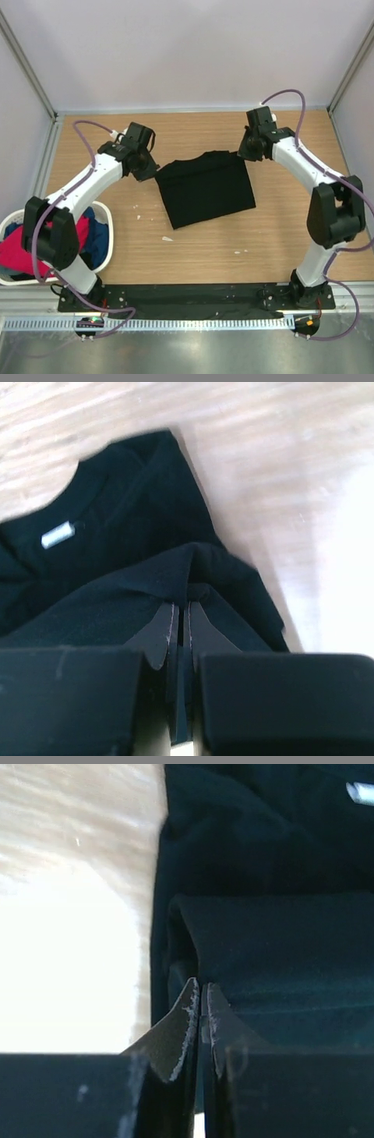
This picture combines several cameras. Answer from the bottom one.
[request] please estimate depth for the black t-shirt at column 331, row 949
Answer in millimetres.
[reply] 202 mm.
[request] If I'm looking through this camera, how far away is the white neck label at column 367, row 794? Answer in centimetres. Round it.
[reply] 27 cm.
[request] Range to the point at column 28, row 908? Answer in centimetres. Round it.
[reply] 24 cm.
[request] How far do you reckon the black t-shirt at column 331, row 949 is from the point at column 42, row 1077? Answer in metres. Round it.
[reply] 0.19 m.
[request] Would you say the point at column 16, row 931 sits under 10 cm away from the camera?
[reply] No.
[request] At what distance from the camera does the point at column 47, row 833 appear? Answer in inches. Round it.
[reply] 9 in.
